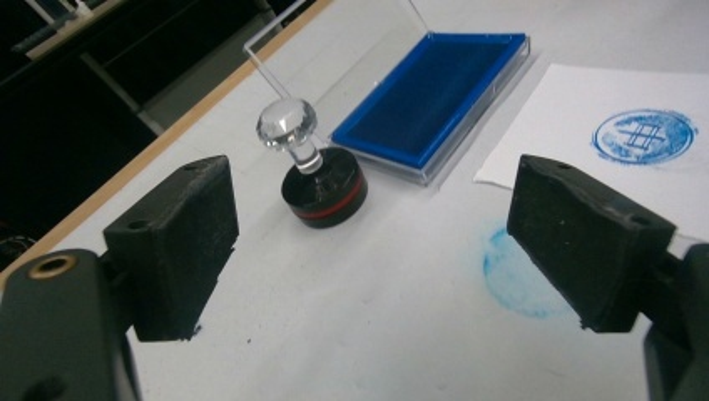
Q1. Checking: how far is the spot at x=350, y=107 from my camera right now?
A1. 31.0 cm

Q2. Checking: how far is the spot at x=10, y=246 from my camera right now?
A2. 136.8 cm

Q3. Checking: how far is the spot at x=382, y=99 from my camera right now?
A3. 27.5 cm

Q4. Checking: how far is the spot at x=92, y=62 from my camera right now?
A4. 133.7 cm

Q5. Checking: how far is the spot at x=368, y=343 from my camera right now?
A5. 17.3 cm

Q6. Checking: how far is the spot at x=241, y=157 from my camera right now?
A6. 33.0 cm

